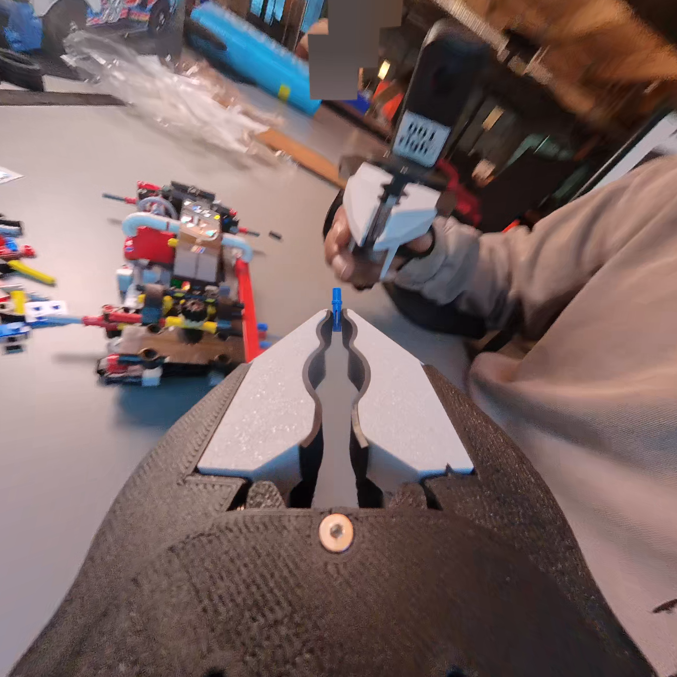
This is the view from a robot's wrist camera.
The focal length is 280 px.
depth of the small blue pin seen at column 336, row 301 Close to 6 in.
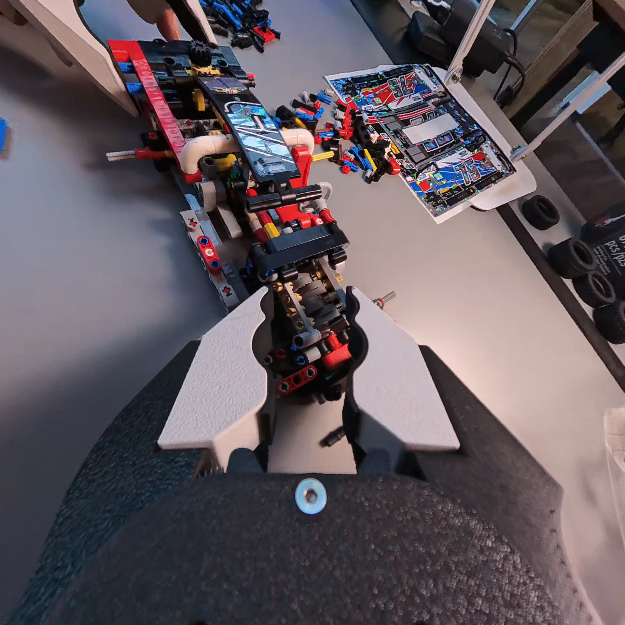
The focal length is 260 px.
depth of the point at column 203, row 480 Close to 2 in.
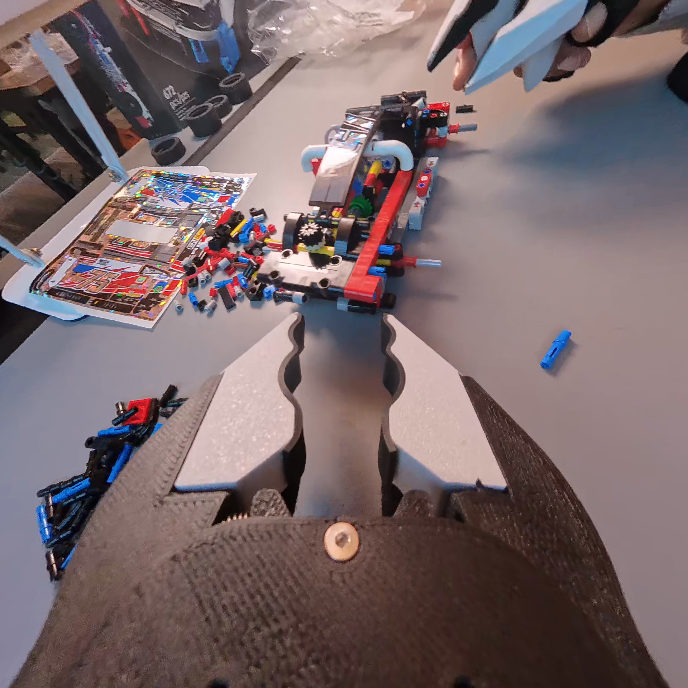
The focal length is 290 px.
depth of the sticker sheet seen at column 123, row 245 Close to 12 in.
